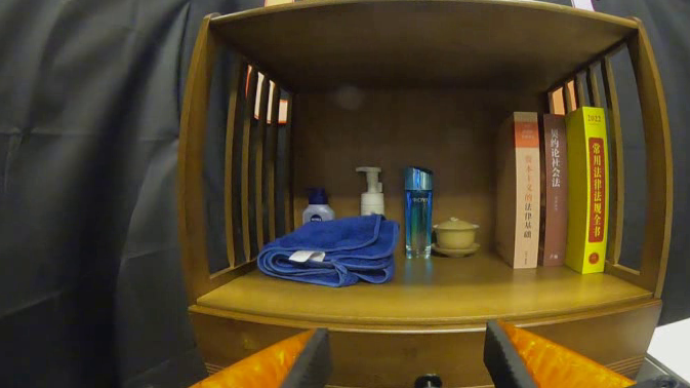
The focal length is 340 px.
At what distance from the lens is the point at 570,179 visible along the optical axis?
43.4 centimetres

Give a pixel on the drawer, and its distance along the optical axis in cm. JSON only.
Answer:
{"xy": [370, 355], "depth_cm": 29.9}

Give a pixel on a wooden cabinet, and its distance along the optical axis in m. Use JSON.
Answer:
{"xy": [423, 155], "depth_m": 0.664}

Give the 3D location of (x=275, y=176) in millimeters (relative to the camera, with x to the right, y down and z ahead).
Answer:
(-131, -38, 619)

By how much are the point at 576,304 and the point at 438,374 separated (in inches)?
6.82

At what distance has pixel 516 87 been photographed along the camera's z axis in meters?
0.588

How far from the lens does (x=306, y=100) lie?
0.710 m

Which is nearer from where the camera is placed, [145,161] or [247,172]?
[247,172]

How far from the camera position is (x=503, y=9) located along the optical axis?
30.1 cm

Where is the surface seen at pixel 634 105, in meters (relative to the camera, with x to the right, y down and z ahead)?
(0.860, -0.324, 0.704)

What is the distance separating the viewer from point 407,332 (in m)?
0.296

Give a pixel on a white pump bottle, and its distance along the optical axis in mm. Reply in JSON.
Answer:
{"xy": [371, 192], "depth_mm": 651}

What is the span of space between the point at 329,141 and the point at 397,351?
51.4 cm

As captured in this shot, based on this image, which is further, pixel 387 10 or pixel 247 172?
pixel 247 172

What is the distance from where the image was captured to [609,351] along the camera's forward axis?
9.77 inches

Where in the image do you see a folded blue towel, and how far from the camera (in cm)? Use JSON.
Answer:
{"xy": [330, 249], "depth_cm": 45.4}

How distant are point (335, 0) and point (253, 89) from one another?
0.795 feet

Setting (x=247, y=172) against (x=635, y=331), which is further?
(x=247, y=172)

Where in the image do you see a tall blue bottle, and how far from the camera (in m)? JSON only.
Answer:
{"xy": [417, 212], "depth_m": 0.613}

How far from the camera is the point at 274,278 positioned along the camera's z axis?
1.522ft

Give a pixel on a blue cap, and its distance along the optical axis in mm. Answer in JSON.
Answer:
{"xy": [317, 205], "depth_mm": 664}

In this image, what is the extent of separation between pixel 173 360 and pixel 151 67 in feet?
3.811

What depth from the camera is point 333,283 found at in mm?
427
